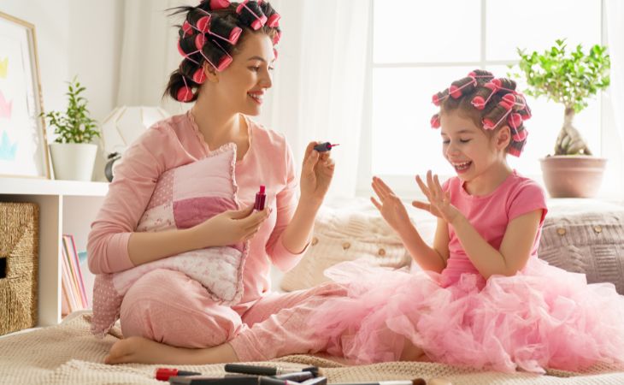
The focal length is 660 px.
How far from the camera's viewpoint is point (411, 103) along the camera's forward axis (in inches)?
112

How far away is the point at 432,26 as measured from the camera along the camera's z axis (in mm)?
2848

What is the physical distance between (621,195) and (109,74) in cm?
216

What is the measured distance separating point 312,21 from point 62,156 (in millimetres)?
1106

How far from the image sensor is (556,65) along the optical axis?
2.36 meters

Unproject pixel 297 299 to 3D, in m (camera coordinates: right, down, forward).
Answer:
(-0.03, 0.25, 1.52)

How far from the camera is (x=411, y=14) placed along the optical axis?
9.41 ft

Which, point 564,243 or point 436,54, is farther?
point 436,54

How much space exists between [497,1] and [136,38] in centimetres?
155

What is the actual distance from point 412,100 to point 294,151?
0.59 metres

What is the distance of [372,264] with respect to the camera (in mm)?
2047

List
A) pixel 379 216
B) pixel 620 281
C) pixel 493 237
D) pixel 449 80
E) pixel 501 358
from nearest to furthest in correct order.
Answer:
pixel 501 358 → pixel 493 237 → pixel 620 281 → pixel 379 216 → pixel 449 80

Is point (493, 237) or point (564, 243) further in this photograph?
point (564, 243)

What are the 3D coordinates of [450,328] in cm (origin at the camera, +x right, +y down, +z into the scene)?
(26, 26, 125)

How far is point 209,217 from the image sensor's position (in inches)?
56.6

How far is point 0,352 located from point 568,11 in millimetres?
2404

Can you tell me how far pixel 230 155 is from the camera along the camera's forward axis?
1.47 metres

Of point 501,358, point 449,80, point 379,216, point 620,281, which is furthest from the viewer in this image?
point 449,80

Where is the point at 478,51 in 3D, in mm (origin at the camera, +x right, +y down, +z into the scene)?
(700, -592, 2775)

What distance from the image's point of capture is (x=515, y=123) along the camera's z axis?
155 cm

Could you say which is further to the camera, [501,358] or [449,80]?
[449,80]

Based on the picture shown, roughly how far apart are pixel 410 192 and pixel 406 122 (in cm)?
33

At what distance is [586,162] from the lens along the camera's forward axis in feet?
7.59
